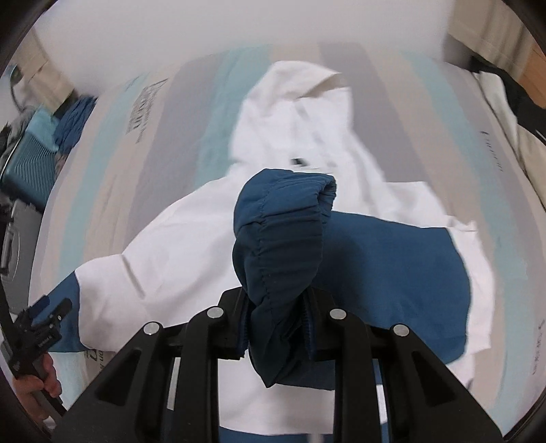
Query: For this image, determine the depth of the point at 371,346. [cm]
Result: 6.3 centimetres
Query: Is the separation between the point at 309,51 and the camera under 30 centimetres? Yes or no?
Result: no
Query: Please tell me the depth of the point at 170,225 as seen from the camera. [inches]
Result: 11.6 inches
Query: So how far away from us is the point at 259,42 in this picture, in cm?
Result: 51.6 centimetres
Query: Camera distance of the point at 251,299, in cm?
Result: 8.6 centimetres
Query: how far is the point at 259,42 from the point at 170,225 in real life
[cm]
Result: 65.3 centimetres
